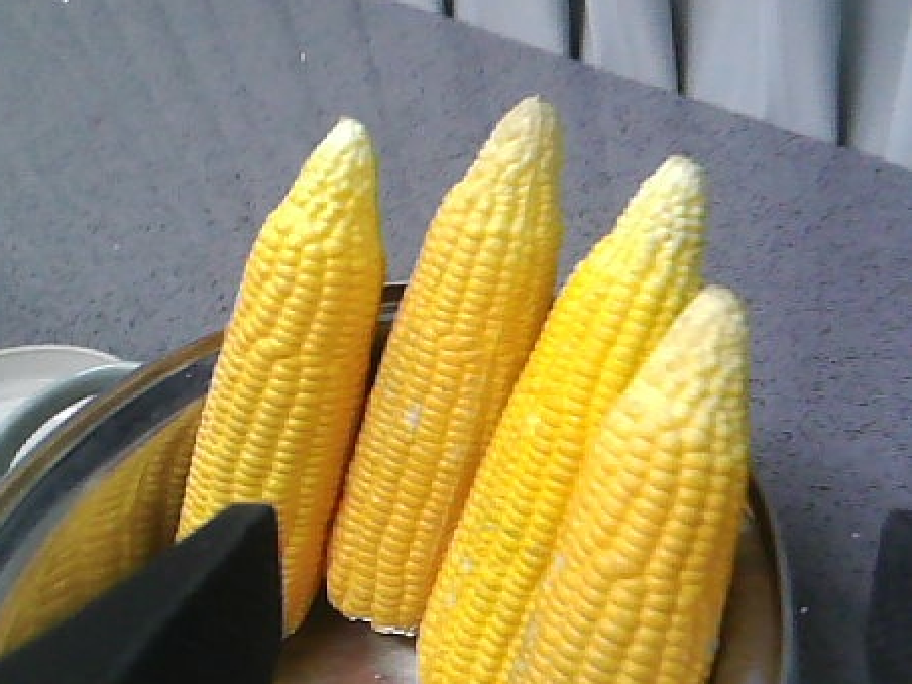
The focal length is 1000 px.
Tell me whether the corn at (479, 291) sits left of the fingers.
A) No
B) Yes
B
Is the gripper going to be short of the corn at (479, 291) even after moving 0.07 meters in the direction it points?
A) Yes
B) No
A
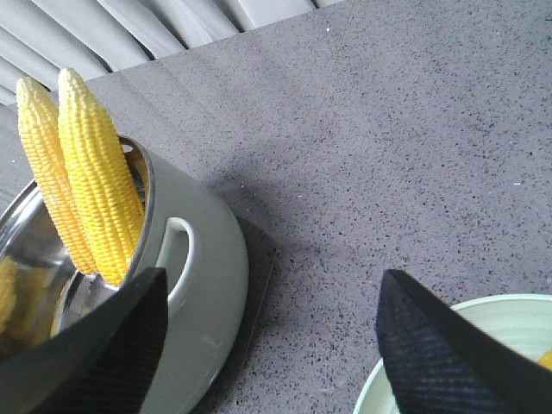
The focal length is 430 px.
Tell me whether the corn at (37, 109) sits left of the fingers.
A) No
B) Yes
B
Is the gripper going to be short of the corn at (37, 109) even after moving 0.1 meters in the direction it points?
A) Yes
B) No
A
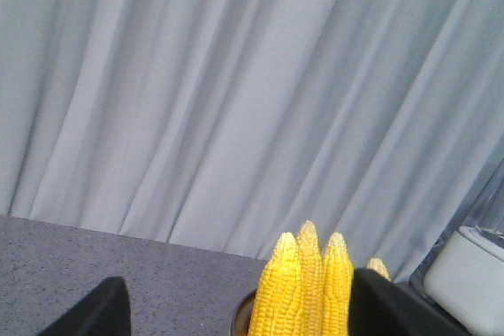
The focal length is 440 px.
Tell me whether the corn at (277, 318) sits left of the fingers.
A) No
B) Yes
A
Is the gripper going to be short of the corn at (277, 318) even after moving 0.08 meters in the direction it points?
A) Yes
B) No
A
